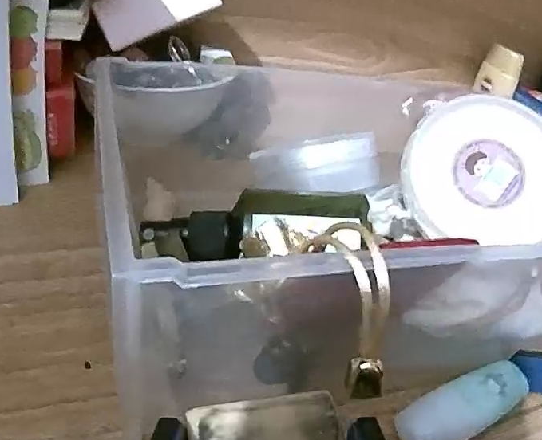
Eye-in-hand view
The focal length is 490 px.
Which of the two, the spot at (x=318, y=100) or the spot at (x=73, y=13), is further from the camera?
the spot at (x=318, y=100)
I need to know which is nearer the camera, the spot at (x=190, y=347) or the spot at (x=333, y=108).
the spot at (x=190, y=347)
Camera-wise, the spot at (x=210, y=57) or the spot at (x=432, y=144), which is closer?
the spot at (x=432, y=144)
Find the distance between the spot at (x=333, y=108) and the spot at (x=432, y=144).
around 4.1 inches
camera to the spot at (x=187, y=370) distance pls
around 5.0 inches
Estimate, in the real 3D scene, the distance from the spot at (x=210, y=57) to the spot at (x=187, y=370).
around 9.1 inches
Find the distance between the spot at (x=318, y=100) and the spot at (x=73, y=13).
around 5.5 inches
